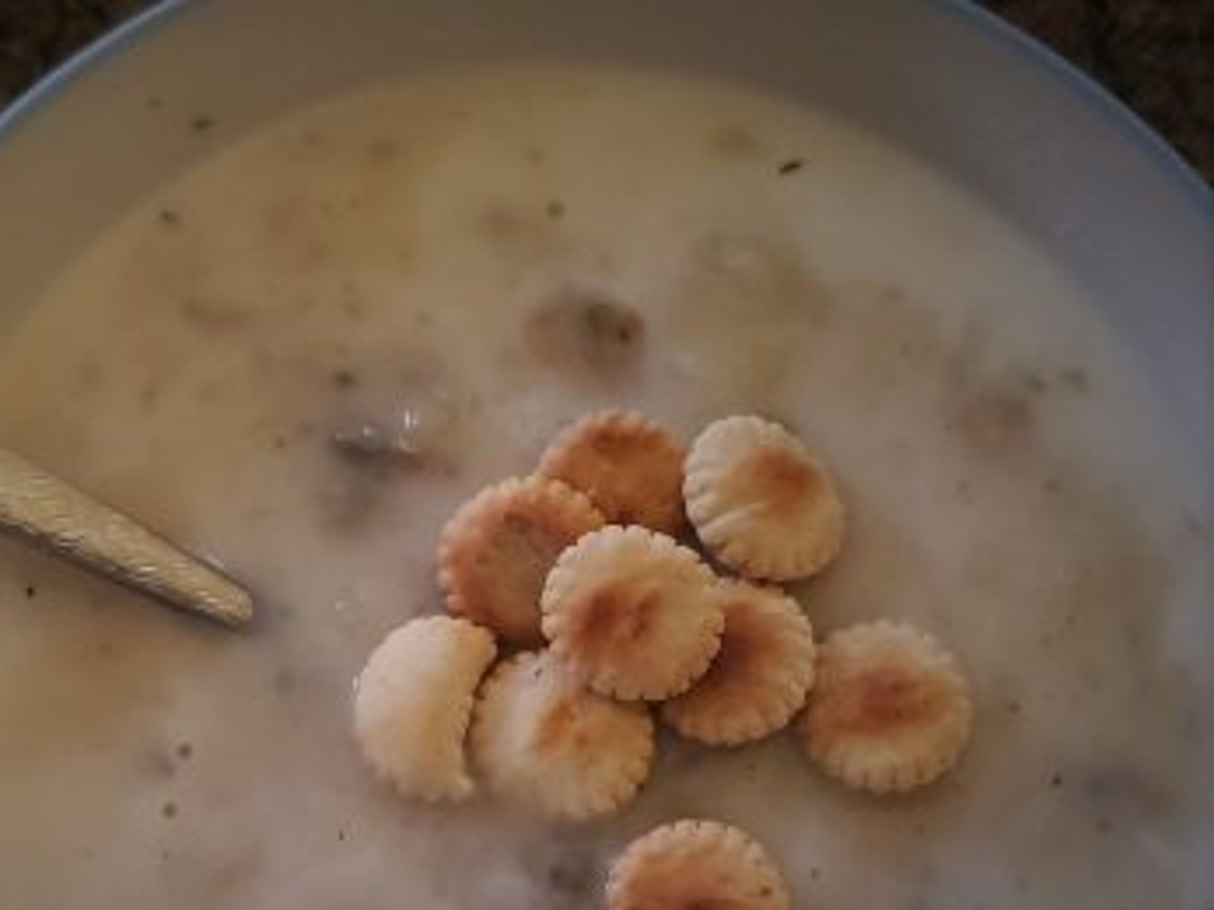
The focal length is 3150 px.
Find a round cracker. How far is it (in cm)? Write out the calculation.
Location: (634, 614)
Endpoints: (558, 561), (708, 666)
Apparent size = sqrt((708 - 558)^2 + (666 - 561)^2) = 183 px
True size ≈ 2.0 cm
Depth = focal length * true size / apparent size = 3150 * 2.0 / 183 = 34.4 cm
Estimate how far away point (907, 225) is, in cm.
36.8
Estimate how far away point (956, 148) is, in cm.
36.6
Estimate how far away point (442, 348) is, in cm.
36.6
